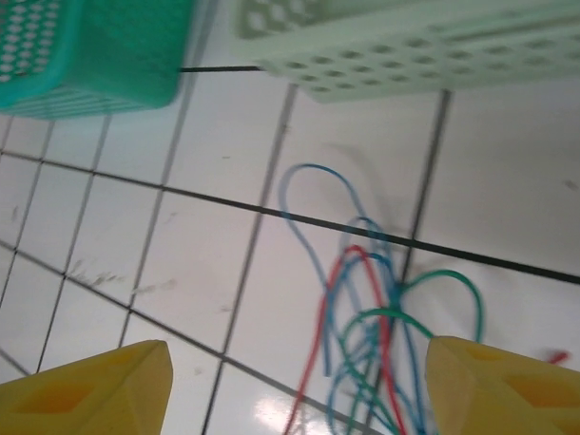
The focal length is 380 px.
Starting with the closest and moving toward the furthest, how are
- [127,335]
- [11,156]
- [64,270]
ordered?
[127,335] < [64,270] < [11,156]

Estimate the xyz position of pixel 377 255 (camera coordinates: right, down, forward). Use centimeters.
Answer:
(4.8, 2.1, 20.3)

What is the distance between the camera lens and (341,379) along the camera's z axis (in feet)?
0.668

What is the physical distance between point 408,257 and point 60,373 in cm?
16.5

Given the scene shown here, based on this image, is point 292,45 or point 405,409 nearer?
point 292,45

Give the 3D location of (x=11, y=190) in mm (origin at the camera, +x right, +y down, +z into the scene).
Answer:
(-317, -31, 424)

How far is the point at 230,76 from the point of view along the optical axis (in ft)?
0.930

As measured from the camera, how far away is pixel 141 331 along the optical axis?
0.284 metres

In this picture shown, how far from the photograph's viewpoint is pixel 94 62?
230mm

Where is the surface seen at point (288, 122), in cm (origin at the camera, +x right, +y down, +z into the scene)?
(-0.1, -6.3, 24.9)

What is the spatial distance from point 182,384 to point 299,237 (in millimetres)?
133

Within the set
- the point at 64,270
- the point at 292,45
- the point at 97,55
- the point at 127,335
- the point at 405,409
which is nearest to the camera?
the point at 292,45

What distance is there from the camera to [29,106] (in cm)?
30.7

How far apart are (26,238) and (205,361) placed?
273 millimetres

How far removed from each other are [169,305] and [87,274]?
0.106m

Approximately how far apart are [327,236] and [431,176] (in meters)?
0.067

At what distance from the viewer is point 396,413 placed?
0.184 meters

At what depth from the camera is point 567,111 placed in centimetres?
17.3

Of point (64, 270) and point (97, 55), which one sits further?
point (64, 270)

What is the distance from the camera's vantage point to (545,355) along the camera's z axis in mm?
162

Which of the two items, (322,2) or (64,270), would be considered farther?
(64,270)

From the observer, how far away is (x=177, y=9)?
29.5 centimetres

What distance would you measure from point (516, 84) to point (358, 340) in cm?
15.3
